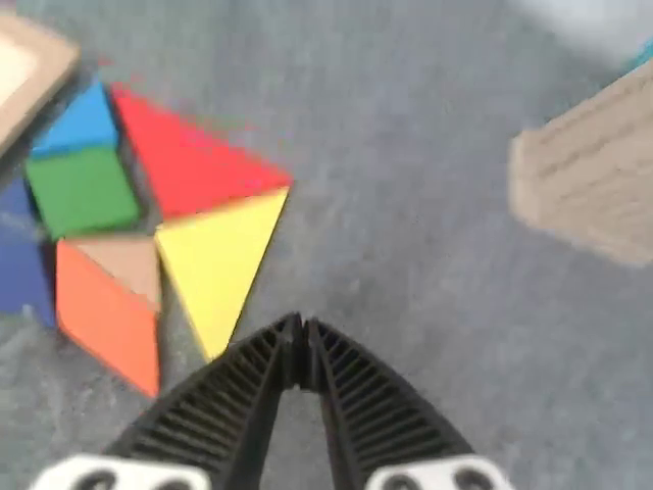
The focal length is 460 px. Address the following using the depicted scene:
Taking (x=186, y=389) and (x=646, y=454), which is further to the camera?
(x=646, y=454)

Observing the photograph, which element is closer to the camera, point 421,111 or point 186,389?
point 186,389

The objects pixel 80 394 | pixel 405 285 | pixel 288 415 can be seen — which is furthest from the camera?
pixel 405 285

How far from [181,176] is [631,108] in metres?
0.234

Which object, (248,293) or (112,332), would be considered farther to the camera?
(248,293)

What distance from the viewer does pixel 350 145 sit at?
26.5cm

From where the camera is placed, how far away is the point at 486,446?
0.257 meters

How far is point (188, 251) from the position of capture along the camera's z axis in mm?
214

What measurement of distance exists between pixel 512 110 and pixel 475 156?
5.4 centimetres

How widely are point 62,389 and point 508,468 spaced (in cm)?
23.0

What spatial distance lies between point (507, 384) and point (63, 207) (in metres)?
0.249

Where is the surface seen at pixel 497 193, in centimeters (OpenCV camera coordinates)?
(11.4, -3.0, 30.2)

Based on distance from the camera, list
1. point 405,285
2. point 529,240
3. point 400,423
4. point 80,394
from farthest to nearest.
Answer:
1. point 529,240
2. point 405,285
3. point 80,394
4. point 400,423

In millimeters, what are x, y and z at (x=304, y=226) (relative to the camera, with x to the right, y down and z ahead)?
(-9, -7, 242)

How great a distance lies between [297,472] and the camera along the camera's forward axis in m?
0.213

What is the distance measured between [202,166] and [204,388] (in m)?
0.150

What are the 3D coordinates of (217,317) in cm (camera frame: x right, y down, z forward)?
(-4.8, 3.6, 21.3)

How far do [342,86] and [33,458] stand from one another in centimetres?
23.3

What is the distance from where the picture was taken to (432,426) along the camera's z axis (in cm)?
8.6

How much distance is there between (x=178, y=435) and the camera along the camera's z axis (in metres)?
0.082

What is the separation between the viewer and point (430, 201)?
0.914 feet

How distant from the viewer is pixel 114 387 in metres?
0.191

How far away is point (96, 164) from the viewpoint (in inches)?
7.78
